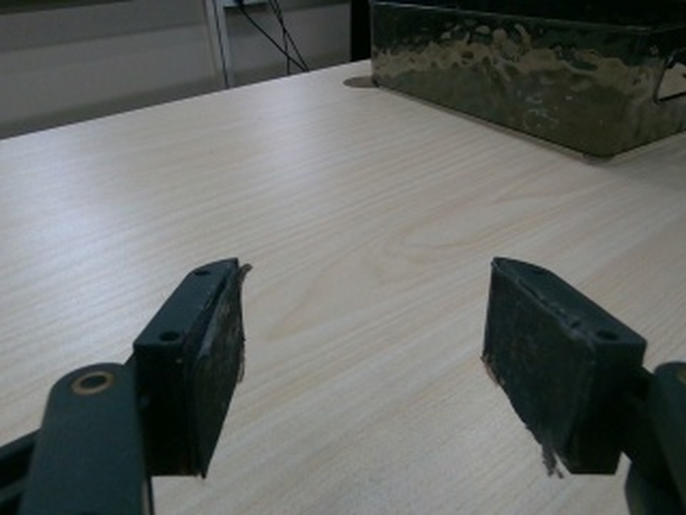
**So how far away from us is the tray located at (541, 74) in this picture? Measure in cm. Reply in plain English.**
Roughly 34.2 cm from the viewpoint.

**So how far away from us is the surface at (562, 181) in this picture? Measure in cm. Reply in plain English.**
Roughly 30.2 cm from the viewpoint.

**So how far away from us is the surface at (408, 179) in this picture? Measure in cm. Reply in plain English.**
Roughly 30.7 cm from the viewpoint.

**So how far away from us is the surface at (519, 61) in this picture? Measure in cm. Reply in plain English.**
Roughly 35.2 cm from the viewpoint.

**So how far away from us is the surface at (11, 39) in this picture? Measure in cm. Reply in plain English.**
Roughly 107.7 cm from the viewpoint.

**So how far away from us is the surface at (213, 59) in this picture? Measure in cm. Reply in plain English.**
Roughly 138.5 cm from the viewpoint.

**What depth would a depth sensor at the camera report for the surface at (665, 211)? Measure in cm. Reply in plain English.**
I'd say 26.7 cm.

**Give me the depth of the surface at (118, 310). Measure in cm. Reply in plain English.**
I'd say 20.0 cm.

